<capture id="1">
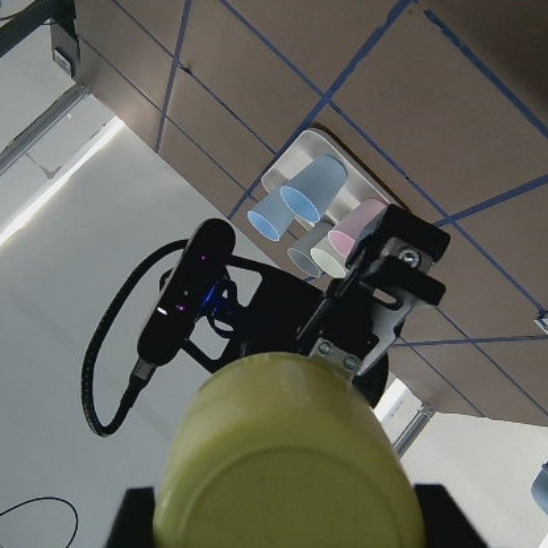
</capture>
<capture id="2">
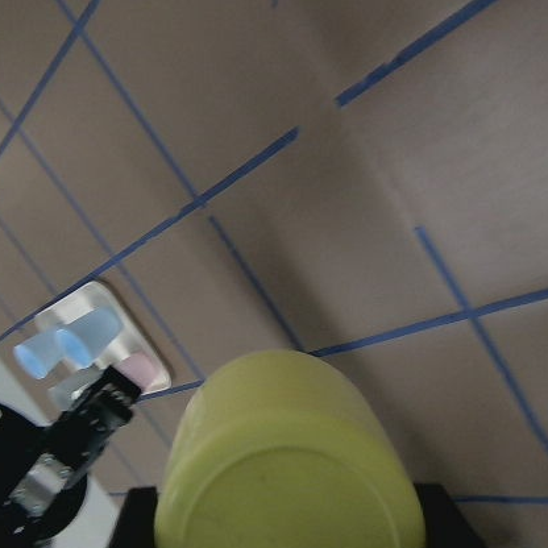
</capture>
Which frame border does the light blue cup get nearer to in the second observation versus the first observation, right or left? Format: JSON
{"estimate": "left"}
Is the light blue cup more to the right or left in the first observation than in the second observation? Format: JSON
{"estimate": "right"}
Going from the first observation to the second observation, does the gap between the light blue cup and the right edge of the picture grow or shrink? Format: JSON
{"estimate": "grow"}
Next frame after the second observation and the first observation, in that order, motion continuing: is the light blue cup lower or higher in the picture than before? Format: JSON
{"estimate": "higher"}
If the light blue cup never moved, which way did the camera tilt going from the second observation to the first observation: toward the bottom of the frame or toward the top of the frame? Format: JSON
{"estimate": "toward the bottom of the frame"}
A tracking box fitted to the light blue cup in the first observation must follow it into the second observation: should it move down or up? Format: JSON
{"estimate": "down"}
